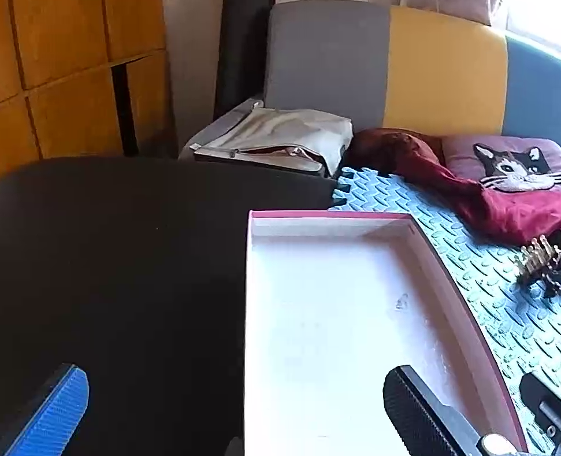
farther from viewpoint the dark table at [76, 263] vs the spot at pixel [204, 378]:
the dark table at [76, 263]
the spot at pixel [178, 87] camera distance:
141.0 cm
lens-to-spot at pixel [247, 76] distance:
113.2 cm
